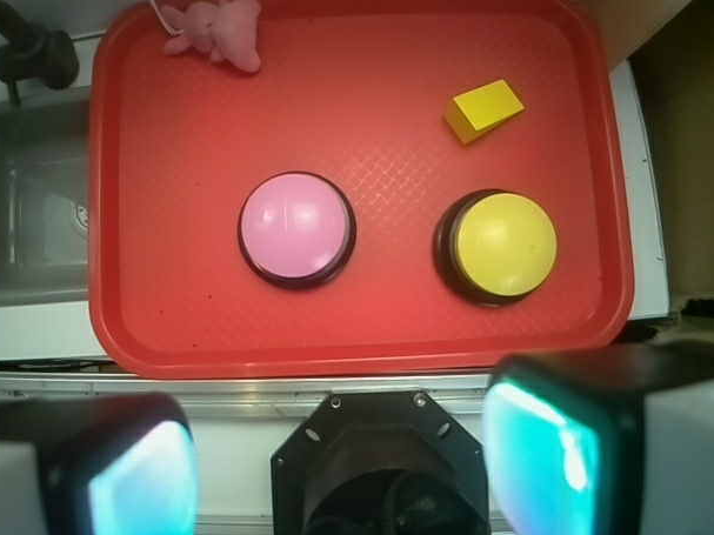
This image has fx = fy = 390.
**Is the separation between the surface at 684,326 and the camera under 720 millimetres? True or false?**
true

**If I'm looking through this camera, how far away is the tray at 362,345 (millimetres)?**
312

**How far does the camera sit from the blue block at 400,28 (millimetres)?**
can't see any blue block

